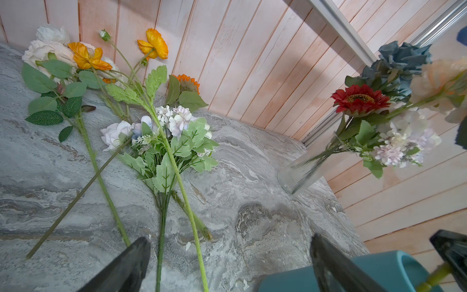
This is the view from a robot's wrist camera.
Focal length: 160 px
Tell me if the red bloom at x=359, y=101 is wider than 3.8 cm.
yep
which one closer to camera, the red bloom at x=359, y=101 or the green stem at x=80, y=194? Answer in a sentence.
Comparing the red bloom at x=359, y=101 with the green stem at x=80, y=194, the nearer to the camera is the green stem.
